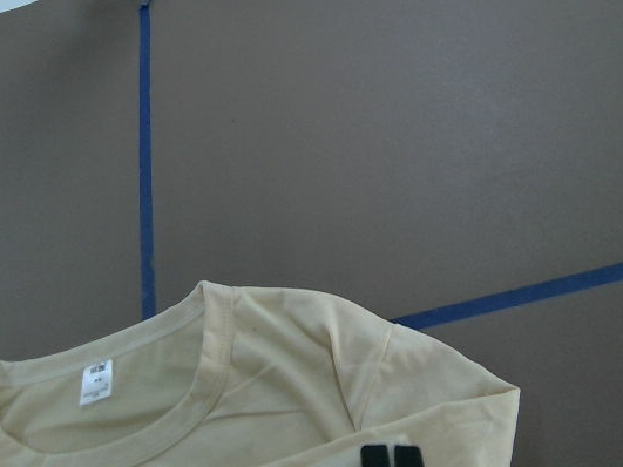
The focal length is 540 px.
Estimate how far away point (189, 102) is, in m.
0.448
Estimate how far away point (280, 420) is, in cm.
31.7
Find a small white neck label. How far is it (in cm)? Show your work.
Position in the image: (99, 373)
Opposite edges: (96, 363), (96, 400)
Apparent span = 400 − 363 = 37 px
Physical span ≈ 2.3 cm
Distance from the camera = focal length × physical span ÷ apparent span = 540 × 2.3 ÷ 37 = 33.6 cm
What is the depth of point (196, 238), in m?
0.388
